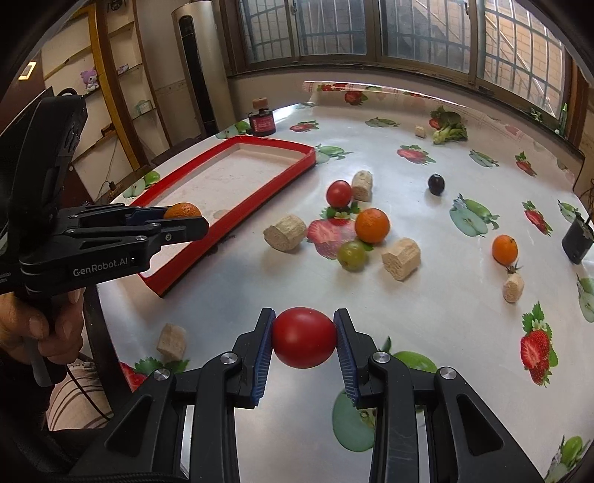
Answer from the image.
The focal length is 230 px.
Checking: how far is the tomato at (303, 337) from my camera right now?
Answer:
9.8 cm
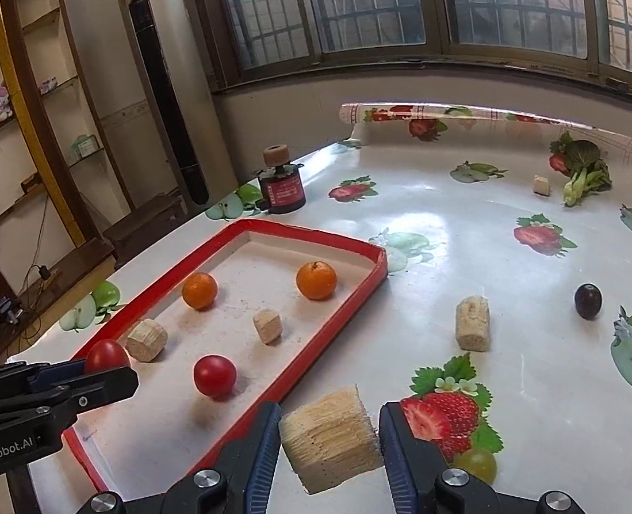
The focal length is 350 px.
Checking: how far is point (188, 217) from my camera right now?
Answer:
135.3 cm
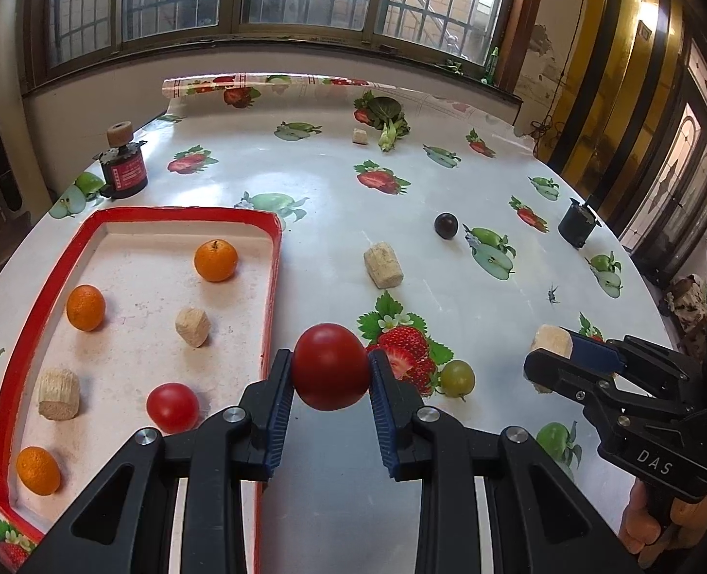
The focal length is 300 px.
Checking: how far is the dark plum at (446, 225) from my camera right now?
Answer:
31.6 cm
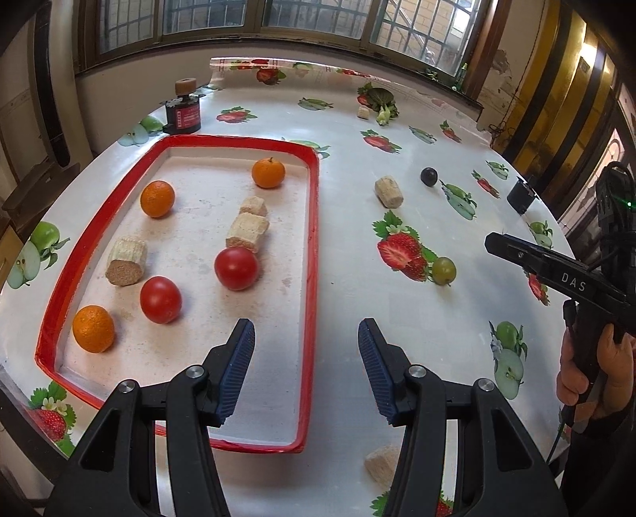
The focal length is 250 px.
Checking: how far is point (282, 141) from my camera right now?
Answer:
27.0 cm
